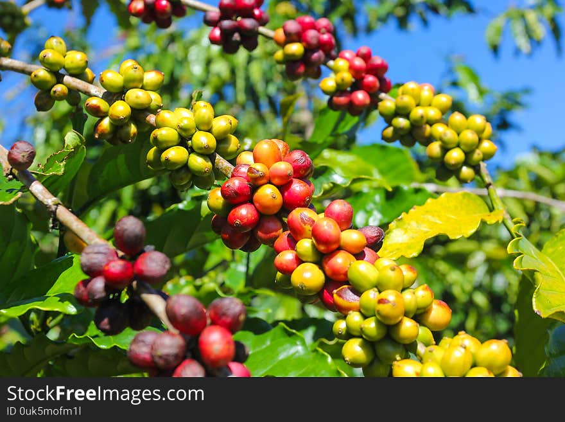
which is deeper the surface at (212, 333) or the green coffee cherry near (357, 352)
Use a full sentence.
Ranking the surface at (212, 333) and the green coffee cherry near (357, 352) by depth, the farther comes out as the green coffee cherry near (357, 352).
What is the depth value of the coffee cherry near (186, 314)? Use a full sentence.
Relative to the camera, the coffee cherry near (186, 314) sits at a depth of 29.9 centimeters.
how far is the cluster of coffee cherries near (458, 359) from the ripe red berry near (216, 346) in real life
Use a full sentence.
The estimated distance from the cluster of coffee cherries near (458, 359) to the ripe red berry near (216, 346) is 9.8 centimeters.
